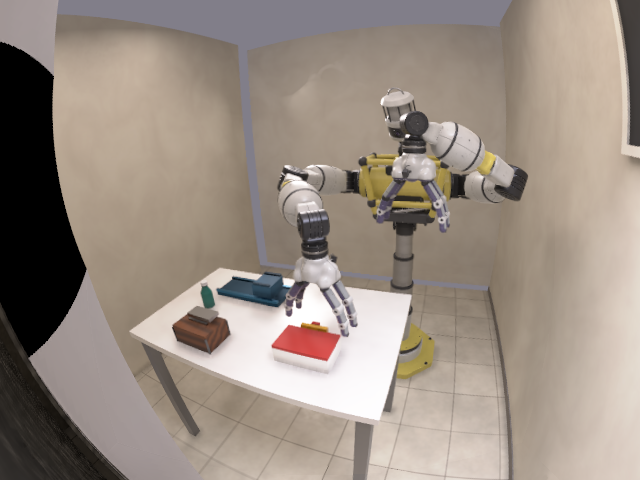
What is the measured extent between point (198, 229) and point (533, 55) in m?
2.807

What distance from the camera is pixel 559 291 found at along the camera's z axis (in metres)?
1.033

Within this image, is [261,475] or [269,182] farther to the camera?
[269,182]

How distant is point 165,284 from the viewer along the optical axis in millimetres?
2131

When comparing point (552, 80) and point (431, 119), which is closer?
point (552, 80)

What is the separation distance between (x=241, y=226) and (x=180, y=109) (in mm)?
1363

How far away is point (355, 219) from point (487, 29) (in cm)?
231.8

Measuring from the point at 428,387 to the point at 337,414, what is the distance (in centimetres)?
121.4

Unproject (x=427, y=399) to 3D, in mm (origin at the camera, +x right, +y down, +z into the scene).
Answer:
(666, 988, 1594)

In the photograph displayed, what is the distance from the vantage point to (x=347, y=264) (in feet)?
10.791

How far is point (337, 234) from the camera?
126.19 inches

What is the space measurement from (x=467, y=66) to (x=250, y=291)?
8.307 feet

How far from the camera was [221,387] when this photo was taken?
1789mm

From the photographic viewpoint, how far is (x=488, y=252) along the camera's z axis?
2645 mm

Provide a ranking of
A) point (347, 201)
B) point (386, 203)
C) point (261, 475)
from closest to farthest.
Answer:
point (386, 203), point (261, 475), point (347, 201)

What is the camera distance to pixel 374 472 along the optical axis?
3.858ft

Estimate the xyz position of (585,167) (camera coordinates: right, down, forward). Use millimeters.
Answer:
(1037, -283, 821)

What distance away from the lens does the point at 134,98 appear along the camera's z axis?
5.415ft

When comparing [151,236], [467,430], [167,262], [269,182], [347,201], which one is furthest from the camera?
[269,182]

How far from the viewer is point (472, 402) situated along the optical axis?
1500 millimetres

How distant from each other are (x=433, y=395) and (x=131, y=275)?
7.149 ft

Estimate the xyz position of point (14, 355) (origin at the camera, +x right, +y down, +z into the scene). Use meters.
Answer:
(-1.762, 0.666, 0.983)

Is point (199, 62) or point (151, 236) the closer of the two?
point (151, 236)
